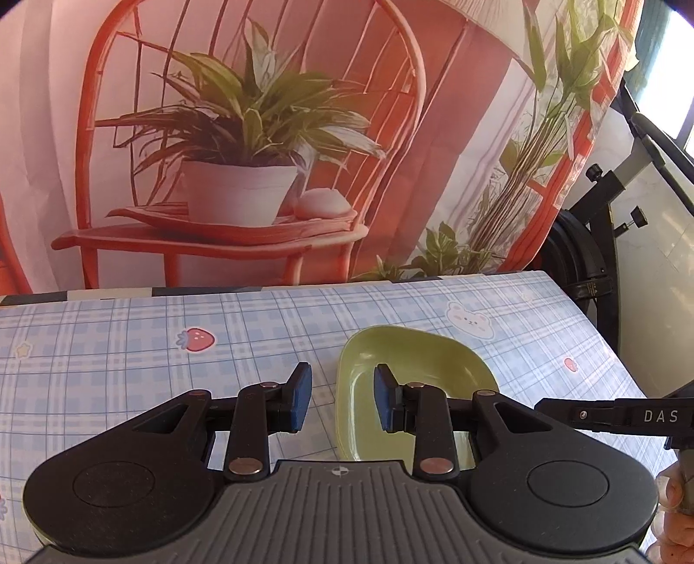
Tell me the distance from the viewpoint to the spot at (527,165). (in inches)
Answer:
20 inches
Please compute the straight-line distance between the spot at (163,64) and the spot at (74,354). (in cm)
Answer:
27 centimetres
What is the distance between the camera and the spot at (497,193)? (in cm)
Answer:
55 centimetres
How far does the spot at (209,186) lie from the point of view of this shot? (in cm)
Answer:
34 centimetres
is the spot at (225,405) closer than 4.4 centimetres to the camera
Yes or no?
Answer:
no
